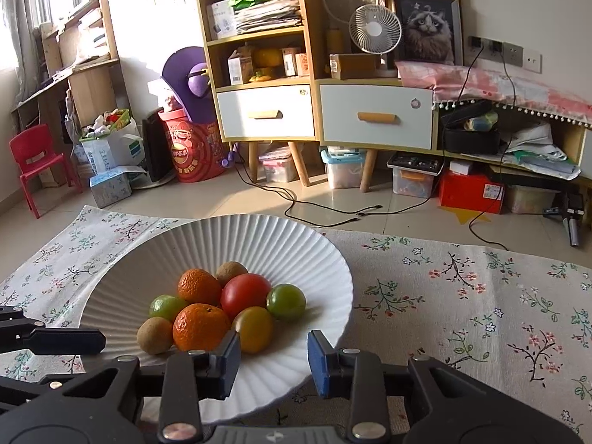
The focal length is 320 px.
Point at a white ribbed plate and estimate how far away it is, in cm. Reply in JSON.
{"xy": [279, 249], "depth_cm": 27.4}
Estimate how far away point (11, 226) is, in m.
1.452
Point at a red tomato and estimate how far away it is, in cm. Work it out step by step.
Position in the image: (248, 290)
Opposite edges: (220, 302), (270, 284)
Apparent size = sqrt((270 - 220)^2 + (302 - 284)^2) = 53 px
True size ≈ 3.7 cm
Distance from the camera = focal length * true size / apparent size = 320 * 3.7 / 53 = 22.3 cm
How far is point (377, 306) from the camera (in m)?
0.243
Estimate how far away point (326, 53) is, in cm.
91.0
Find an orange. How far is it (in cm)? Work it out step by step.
Position in the image: (200, 327)
Opposite edges: (172, 327), (230, 326)
Apparent size = sqrt((230 - 172)^2 + (327 - 326)^2) = 58 px
True size ≈ 3.8 cm
Distance from the camera = focal length * true size / apparent size = 320 * 3.8 / 58 = 21.0 cm
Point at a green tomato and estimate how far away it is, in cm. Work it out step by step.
Position in the image: (286, 301)
Opposite edges: (266, 302), (305, 302)
Apparent size = 305 - 266 = 39 px
True size ≈ 2.6 cm
Distance from the camera = focal length * true size / apparent size = 320 * 2.6 / 39 = 21.3 cm
